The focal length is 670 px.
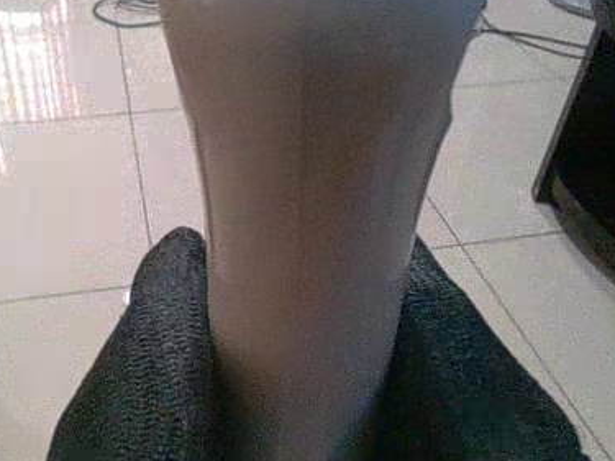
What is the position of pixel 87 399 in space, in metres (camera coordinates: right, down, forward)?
(-0.020, 0.016, 0.061)

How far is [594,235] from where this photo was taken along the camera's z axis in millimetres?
1180

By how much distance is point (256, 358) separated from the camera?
0.064m

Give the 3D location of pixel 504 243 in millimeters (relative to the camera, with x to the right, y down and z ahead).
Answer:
(342, 23, 1232)

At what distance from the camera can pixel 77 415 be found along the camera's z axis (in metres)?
0.060

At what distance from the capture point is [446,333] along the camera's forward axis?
0.231 ft

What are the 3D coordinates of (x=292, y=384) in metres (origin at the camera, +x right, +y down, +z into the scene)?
(-0.002, 0.015, 0.065)

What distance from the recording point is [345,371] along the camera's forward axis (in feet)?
0.214

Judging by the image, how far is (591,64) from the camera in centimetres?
114.0

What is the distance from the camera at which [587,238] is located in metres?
1.212

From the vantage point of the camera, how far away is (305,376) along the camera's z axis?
0.211 ft

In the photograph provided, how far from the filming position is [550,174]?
4.222ft
